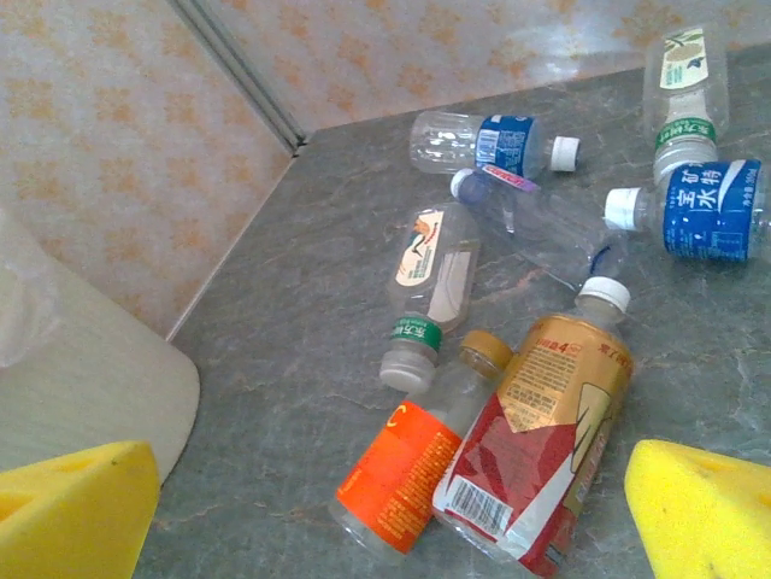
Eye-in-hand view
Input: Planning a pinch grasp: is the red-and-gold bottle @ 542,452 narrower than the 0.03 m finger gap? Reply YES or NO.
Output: NO
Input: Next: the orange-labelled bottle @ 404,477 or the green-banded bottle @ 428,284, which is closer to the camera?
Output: Should be the orange-labelled bottle.
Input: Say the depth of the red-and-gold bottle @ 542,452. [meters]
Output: Its depth is about 0.248 m.
